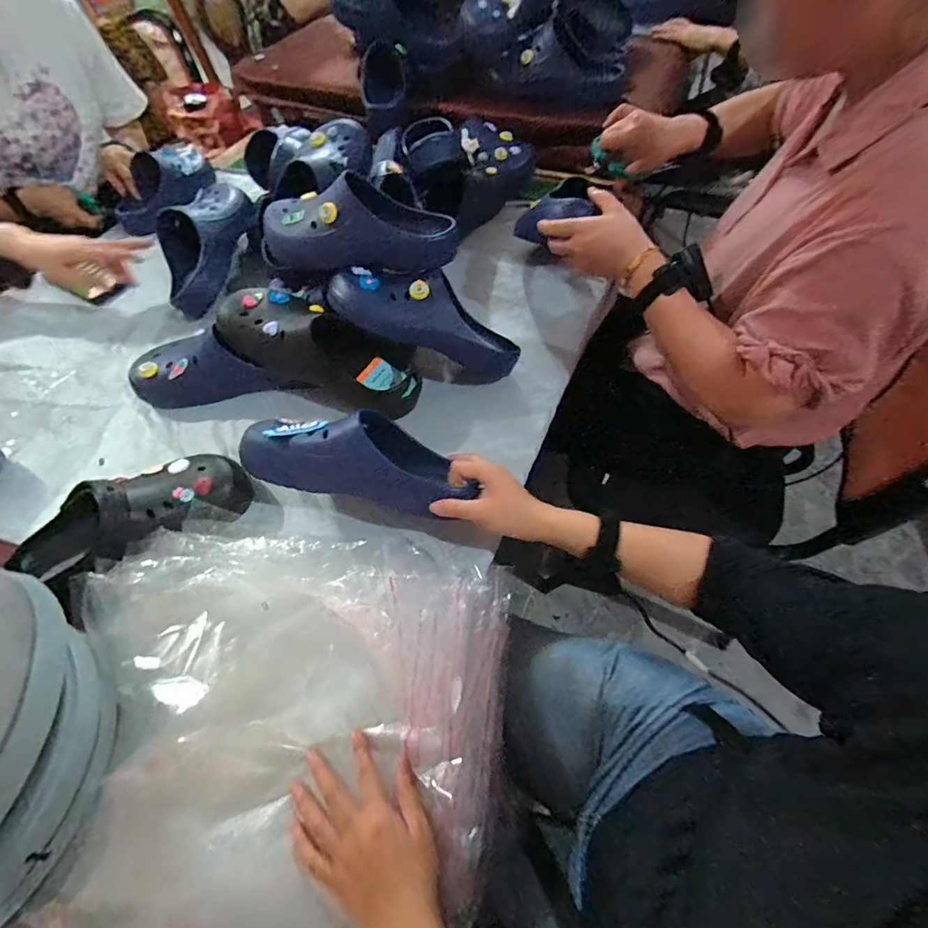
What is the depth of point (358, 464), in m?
0.47
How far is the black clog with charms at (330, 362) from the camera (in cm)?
62.5
